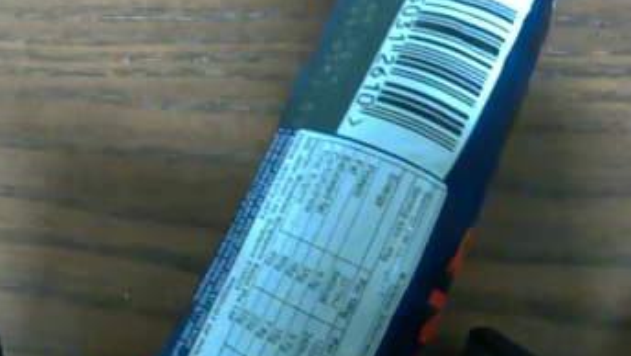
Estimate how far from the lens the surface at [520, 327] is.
Around 107 mm.
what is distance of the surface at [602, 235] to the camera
Estimated at 109 mm.
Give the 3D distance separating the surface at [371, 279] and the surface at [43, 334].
Estimated: 65 mm.
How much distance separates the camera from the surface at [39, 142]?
113 mm or so.
